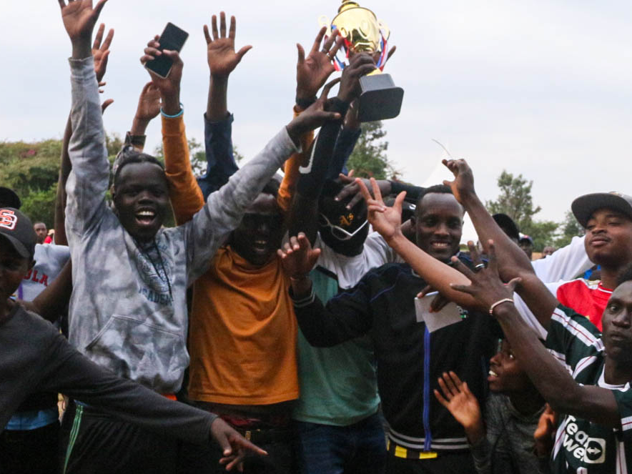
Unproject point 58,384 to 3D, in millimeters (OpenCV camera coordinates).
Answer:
(-1074, 618, 4241)

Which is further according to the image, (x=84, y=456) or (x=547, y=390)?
(x=84, y=456)

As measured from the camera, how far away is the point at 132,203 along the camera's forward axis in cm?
483

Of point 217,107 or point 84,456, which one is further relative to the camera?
point 217,107

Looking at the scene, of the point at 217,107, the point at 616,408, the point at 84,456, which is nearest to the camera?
the point at 616,408

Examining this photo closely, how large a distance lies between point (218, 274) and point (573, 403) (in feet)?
6.95

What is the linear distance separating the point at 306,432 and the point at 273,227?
3.49 ft

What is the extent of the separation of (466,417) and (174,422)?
1310 mm

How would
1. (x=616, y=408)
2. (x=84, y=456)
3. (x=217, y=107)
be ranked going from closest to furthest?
(x=616, y=408) → (x=84, y=456) → (x=217, y=107)

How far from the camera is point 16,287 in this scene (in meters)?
4.13

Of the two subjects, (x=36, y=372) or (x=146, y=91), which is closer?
(x=36, y=372)

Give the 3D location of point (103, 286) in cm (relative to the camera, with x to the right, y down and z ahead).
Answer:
(-97, 23, 467)

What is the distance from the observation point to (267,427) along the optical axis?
498 centimetres

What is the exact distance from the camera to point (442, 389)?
4695mm

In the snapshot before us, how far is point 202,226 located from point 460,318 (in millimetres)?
1338

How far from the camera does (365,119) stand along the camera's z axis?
564 cm

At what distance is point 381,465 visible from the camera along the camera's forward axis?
5.41 m

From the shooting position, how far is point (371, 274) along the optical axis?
519 centimetres

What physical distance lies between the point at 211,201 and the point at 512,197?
3801 cm

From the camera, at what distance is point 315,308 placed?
502cm

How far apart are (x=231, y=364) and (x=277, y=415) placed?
0.35m

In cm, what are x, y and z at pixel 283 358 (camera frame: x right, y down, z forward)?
(-16, 62, 511)

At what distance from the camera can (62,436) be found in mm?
4902
